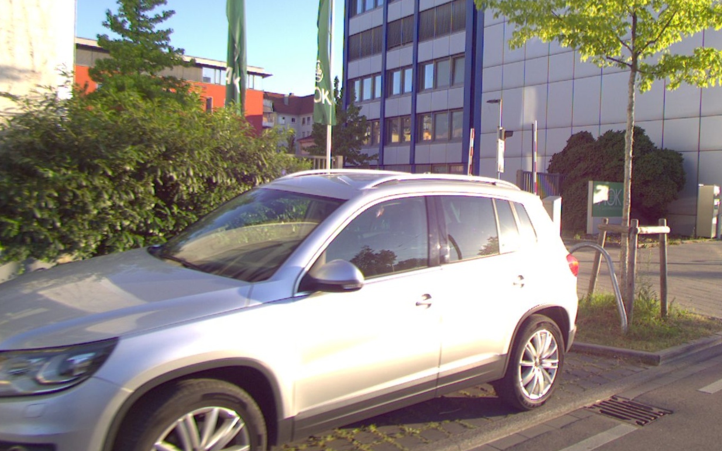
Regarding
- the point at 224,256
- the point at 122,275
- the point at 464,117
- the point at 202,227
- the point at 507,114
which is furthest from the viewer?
the point at 464,117

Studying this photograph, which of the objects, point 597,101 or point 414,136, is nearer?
point 597,101

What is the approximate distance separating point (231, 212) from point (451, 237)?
158 cm

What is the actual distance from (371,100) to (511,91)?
1651 cm

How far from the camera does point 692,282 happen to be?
9.48 metres

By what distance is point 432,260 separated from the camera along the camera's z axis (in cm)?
367

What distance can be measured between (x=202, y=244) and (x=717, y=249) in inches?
601

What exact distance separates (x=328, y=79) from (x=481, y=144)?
1836 centimetres

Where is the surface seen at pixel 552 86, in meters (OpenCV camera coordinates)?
(8.85, -6.19, 26.11)

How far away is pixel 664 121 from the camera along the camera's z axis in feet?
71.1

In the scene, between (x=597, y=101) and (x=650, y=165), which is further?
(x=597, y=101)

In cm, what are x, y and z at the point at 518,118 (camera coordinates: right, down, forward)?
(770, -503, 2776)

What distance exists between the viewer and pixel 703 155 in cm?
2052

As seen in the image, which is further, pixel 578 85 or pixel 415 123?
pixel 415 123

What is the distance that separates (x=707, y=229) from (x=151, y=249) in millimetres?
19569

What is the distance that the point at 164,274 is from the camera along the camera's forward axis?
2.97m

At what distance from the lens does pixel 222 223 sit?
4159 mm

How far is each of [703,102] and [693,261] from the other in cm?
1131

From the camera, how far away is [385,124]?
41801 mm

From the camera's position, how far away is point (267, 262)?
123 inches

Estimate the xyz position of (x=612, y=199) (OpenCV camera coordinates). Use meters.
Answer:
(8.24, -0.81, 18.37)

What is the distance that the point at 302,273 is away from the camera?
182 inches

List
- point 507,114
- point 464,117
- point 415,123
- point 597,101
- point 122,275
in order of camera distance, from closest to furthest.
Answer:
point 122,275, point 597,101, point 507,114, point 464,117, point 415,123
